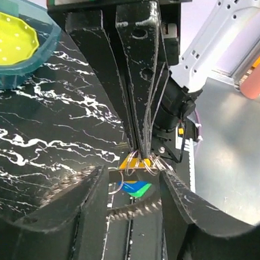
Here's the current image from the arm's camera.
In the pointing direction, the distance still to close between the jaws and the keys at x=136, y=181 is 3.3 centimeters.
